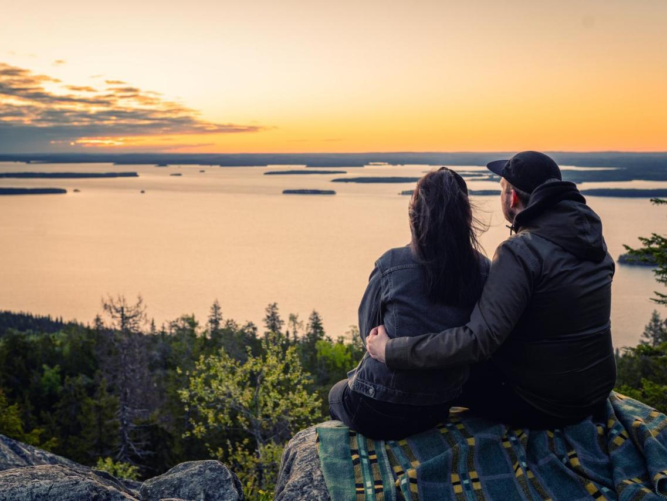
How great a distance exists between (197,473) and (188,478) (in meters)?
0.12

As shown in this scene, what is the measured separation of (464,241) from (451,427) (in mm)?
1438

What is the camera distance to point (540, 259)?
3236 millimetres

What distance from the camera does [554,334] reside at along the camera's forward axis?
334 centimetres

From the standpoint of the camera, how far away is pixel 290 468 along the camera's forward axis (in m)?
4.09

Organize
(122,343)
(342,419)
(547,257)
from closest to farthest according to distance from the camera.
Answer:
(547,257) < (342,419) < (122,343)

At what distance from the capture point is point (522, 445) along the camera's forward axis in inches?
145

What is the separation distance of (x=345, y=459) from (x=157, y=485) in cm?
210

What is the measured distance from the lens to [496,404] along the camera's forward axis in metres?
3.80

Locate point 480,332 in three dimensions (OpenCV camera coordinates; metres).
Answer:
(0.88, 0.49, 3.16)

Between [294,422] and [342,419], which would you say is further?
[294,422]

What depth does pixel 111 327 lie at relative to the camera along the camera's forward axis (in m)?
68.7

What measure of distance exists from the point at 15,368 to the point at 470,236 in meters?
47.7

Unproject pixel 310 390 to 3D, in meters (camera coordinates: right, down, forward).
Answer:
(-1.87, 11.48, 43.94)

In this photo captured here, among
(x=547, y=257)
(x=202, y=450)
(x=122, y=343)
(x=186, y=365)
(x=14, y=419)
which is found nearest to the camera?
(x=547, y=257)

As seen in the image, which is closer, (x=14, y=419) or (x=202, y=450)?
(x=14, y=419)

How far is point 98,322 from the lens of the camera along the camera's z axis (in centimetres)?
5684

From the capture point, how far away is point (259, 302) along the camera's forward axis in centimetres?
7895

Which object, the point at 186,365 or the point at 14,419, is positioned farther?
the point at 186,365

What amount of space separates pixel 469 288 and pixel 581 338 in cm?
76

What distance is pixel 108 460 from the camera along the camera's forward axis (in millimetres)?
20573

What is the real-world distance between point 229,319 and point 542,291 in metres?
66.3

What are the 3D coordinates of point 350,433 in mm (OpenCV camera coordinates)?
(126, 1343, 3916)
